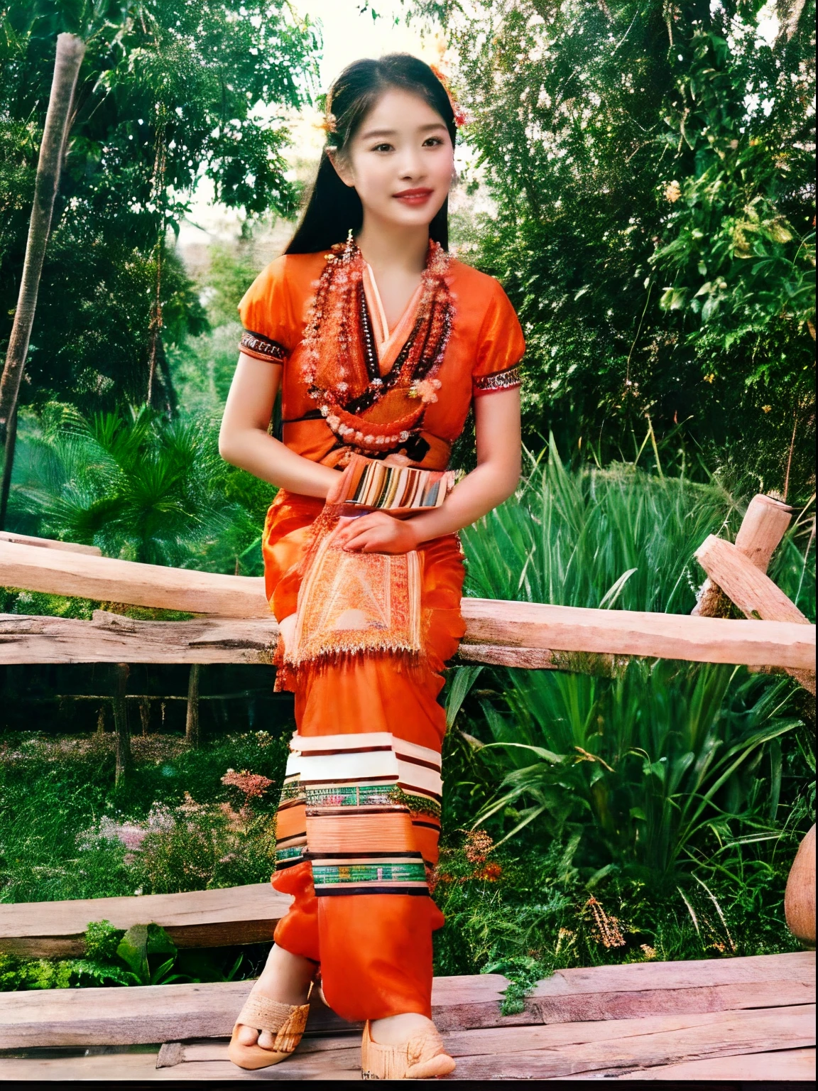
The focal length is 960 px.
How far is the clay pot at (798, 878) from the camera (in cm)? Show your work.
Edge pixels: (813, 824), (813, 947)
True size ≈ 27.2 cm
Size in the image = 947 − 824 = 123 px
Depth = focal length × true size ÷ size in the image = 960 × 27.2 ÷ 123 = 212.3 cm
